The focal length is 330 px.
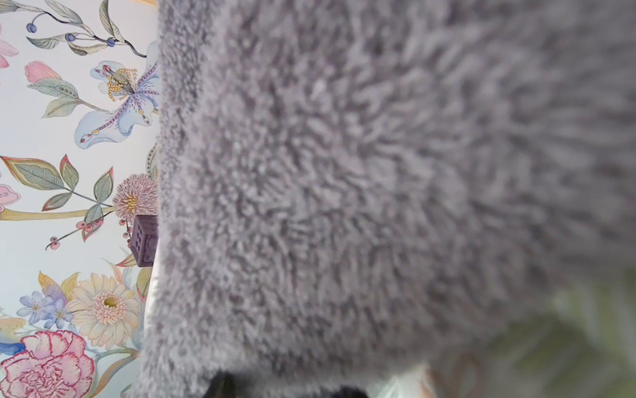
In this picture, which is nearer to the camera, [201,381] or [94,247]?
[201,381]

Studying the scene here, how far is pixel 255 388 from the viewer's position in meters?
0.08

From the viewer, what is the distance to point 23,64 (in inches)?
17.24

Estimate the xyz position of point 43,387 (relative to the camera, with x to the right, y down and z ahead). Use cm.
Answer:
(-46.7, 29.9, 49.5)

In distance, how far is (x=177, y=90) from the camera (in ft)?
0.30

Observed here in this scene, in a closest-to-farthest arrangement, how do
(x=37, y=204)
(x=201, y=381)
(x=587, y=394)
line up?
(x=587, y=394) → (x=201, y=381) → (x=37, y=204)

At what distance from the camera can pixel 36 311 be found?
47.9 centimetres

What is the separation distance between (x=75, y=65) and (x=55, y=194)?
195 mm

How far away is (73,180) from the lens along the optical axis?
49.8 centimetres

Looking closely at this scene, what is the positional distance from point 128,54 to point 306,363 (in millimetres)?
614

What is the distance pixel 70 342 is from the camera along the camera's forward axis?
518 mm

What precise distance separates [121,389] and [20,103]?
1.644 feet

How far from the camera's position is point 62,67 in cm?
47.0

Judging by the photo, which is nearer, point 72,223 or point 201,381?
point 201,381

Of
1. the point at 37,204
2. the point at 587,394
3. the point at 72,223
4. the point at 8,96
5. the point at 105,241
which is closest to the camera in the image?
the point at 587,394

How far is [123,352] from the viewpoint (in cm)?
58.1

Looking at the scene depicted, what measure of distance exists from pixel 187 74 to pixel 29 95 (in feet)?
1.79

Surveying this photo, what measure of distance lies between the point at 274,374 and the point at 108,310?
2.046 feet

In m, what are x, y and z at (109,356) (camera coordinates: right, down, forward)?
(-0.393, 0.275, 0.564)

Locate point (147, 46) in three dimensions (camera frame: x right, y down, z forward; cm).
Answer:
(-30.0, -24.9, 54.5)

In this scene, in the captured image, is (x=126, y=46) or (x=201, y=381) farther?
(x=126, y=46)

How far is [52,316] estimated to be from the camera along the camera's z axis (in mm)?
496

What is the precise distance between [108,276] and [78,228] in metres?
0.10
